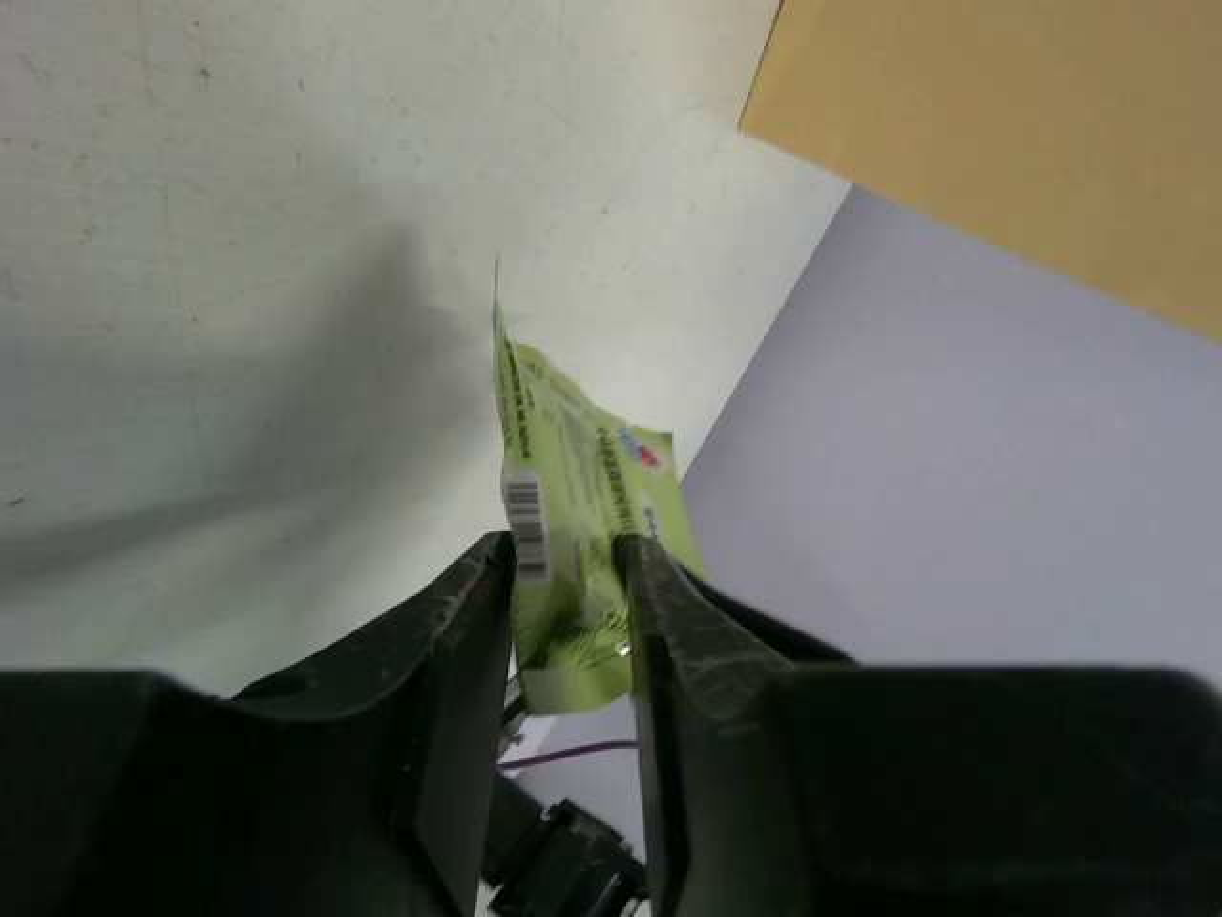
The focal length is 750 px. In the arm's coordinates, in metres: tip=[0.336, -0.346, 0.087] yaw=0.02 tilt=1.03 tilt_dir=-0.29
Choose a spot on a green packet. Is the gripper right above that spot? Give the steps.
Green packet: pixel (587, 478)
Spot straight below the gripper: (325, 397)
Gap right in the image ≈ 0.019 m
Gap up in the image ≈ -0.011 m
Image right, in the arm's axes = (cos(yaw), sin(yaw)) = (cos(0.02), sin(0.02)) = (1.000, 0.020)
Image up, in the arm's axes = (-sin(yaw), cos(yaw)) = (-0.020, 1.000)
Move = gap right × image right + gap up × image up = 0.019 × (1.000, 0.020) + (-0.011) × (-0.020, 1.000) = (0.019, -0.011) m
Target = tip + move = (0.336, -0.346) + (0.019, -0.011) = (0.355, -0.357) m
Distance to move = √(0.019² + (-0.011)²) = 0.022 m
Lined up (within 0.02 m)? 0.022 ≥ 0.02, so no
